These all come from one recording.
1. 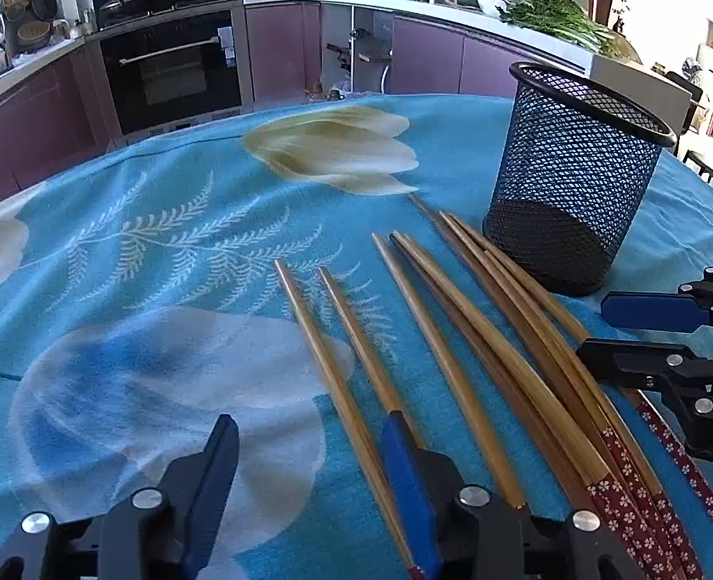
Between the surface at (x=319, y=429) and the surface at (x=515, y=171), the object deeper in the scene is the surface at (x=515, y=171).
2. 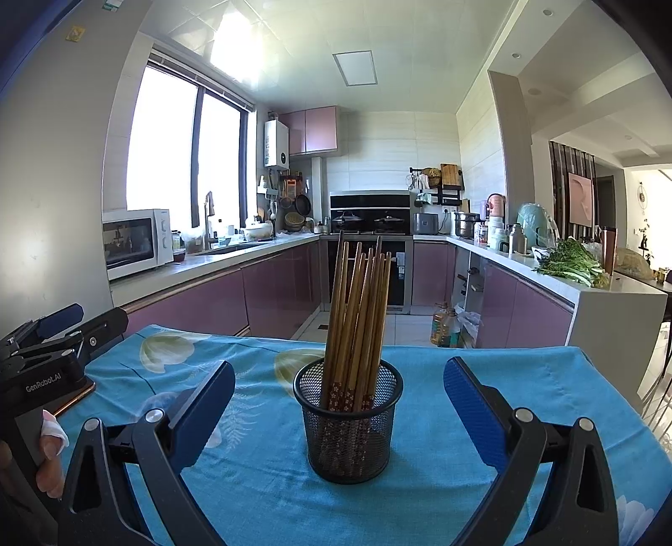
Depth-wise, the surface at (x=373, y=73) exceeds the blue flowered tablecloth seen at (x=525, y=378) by 53.2 inches.
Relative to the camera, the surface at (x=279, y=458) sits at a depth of 8.6 inches.
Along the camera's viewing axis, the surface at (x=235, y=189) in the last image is 88.4 inches out.
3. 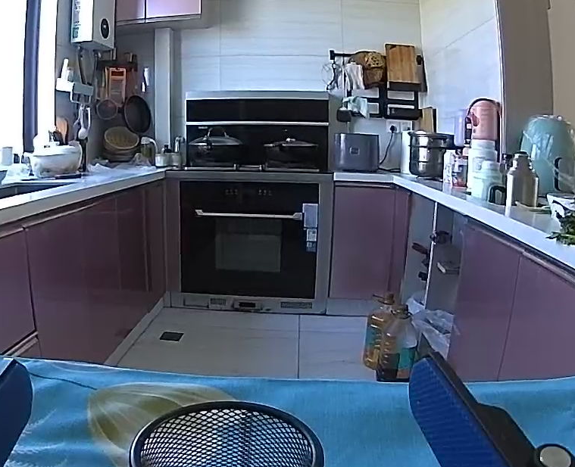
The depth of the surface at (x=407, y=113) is 113.6 inches.
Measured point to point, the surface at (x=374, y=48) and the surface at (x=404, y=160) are 33.6 inches apart.
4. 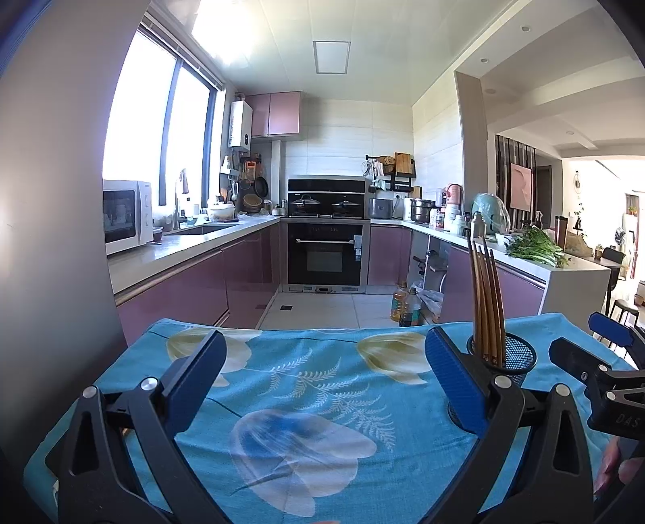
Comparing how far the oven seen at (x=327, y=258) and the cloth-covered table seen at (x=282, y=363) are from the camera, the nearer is the cloth-covered table.
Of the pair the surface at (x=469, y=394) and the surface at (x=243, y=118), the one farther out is the surface at (x=243, y=118).
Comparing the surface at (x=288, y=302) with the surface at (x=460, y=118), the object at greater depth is the surface at (x=288, y=302).
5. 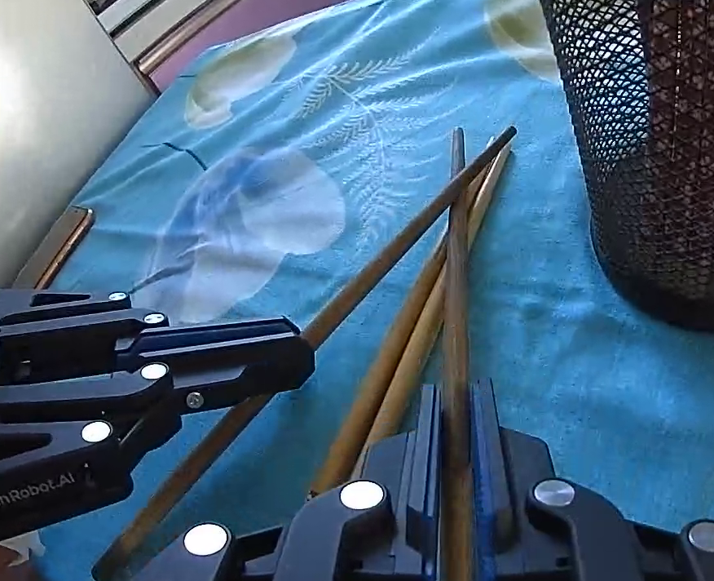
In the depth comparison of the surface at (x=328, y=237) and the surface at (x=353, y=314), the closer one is the surface at (x=353, y=314).
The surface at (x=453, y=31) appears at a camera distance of 10.5 inches.
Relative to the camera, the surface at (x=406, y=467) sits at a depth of 3.6 inches.
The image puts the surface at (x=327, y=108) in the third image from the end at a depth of 111.0 inches.
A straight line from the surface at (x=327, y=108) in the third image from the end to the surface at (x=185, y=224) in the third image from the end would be 44.6 inches long.
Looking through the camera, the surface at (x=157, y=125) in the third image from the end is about 115.0 inches away.
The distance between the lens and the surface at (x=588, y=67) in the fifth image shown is 3.3 inches.
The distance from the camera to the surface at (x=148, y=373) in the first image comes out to 5.4 inches.
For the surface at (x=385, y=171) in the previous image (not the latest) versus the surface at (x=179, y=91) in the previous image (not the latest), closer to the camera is the surface at (x=179, y=91) in the previous image (not the latest).
